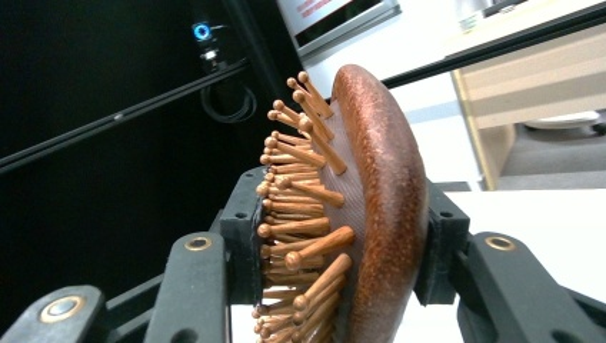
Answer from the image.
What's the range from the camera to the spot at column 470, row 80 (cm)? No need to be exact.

Approx. 128 centimetres.

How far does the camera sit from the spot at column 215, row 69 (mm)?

Approx. 1462 millimetres.

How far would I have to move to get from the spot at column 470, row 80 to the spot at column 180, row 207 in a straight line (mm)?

Approx. 1355 millimetres.

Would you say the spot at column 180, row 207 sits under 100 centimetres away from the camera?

Nope.

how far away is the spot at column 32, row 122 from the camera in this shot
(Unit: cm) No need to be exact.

Approx. 104 centimetres.

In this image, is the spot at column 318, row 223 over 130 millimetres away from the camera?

Nope.

